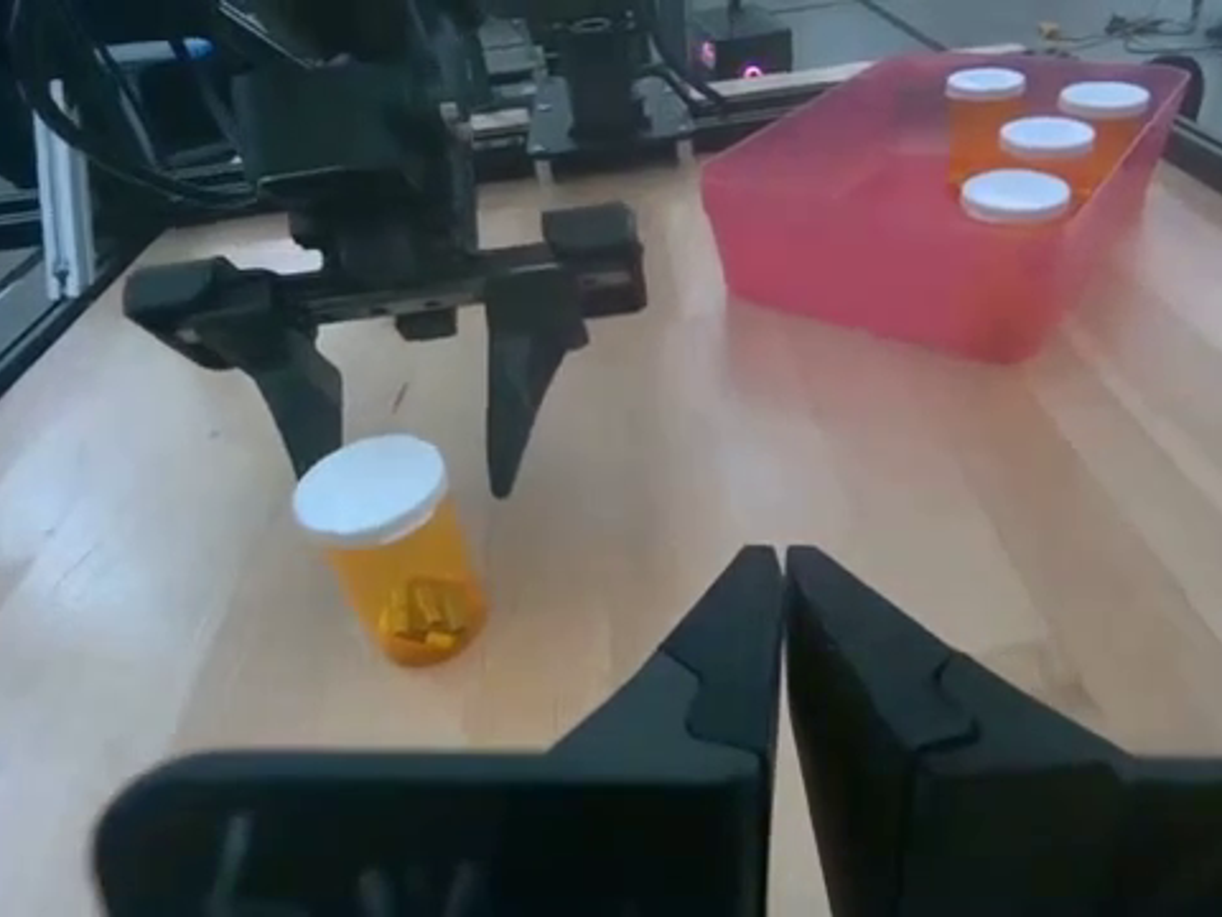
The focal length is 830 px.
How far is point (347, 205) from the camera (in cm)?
28.0
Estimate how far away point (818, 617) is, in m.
0.085
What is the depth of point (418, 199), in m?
0.284
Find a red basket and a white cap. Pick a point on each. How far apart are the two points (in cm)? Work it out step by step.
Red basket: at (854, 250), depth ≈ 39.0 cm
White cap: at (367, 495), depth ≈ 24.5 cm
Gap in the image plane ≈ 20.3 cm
Depth gap = 39.0 - 24.5 = 14.5 cm
Straight-line distance = √(gap in the image plane² + depth gap²) = √(20.3² + 14.5²) = 24.9 cm
